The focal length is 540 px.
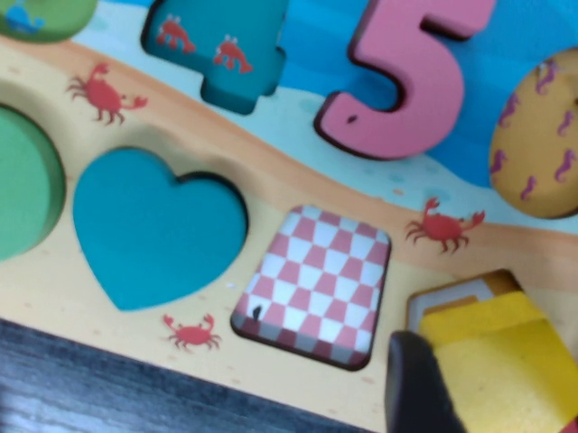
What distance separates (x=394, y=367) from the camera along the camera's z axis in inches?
3.80

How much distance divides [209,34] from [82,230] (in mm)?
42

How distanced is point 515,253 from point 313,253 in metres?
0.038

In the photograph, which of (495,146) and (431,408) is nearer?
(431,408)

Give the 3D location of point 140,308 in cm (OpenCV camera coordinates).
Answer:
(-2.6, 1.6, 9.9)

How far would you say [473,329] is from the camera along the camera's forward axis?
0.096m

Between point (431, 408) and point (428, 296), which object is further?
point (428, 296)

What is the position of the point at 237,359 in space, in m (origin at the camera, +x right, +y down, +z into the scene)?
(-0.009, 0.027, 0.108)

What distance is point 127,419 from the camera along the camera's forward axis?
0.117m

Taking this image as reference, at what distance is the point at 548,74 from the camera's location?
103mm

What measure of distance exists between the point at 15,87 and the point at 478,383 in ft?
0.311

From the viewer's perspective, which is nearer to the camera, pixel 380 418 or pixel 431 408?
pixel 431 408

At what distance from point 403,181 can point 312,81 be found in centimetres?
2.5

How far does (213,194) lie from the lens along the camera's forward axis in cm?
9.6

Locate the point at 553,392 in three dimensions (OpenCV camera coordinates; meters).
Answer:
(0.045, 0.028, 0.091)

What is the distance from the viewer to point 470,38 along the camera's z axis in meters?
0.098

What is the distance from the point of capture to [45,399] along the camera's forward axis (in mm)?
116

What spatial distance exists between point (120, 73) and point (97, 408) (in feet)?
0.229

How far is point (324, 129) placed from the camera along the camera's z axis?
96mm

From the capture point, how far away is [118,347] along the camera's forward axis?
107 mm
